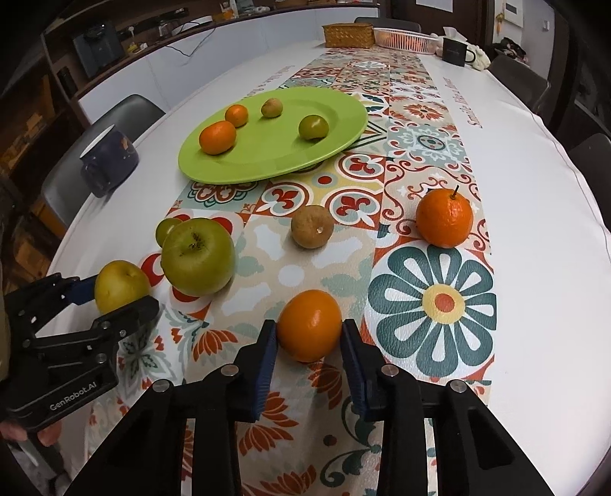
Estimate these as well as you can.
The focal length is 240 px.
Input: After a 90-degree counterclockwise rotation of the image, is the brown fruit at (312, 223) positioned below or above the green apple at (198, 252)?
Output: above
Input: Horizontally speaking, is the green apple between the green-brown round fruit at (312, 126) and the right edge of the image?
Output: no
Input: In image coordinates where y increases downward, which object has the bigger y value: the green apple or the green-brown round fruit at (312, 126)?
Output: the green apple
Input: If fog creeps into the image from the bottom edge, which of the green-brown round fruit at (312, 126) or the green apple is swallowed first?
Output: the green apple
